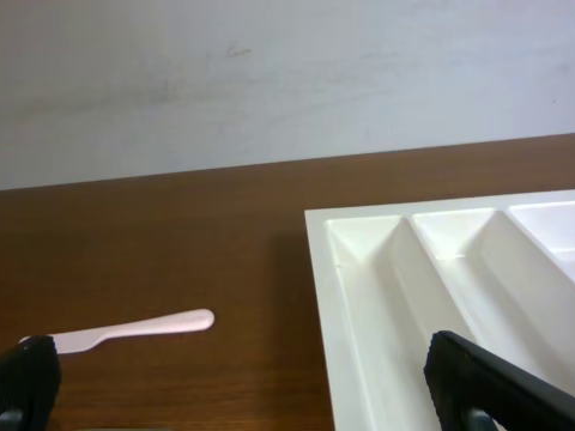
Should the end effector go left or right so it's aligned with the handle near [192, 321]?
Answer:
left
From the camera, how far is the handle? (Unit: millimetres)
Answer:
about 332 millimetres
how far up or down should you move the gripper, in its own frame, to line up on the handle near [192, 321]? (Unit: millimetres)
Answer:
down 154 millimetres
